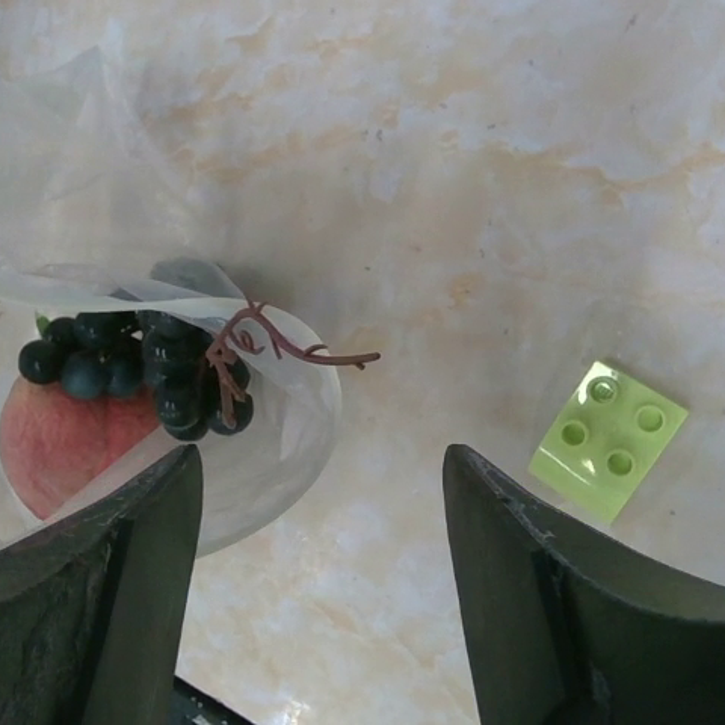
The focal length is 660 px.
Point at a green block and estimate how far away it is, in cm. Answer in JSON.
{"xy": [606, 438], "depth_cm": 20.4}
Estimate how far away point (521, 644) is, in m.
0.088
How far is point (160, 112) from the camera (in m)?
0.326
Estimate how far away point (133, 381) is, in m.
0.268
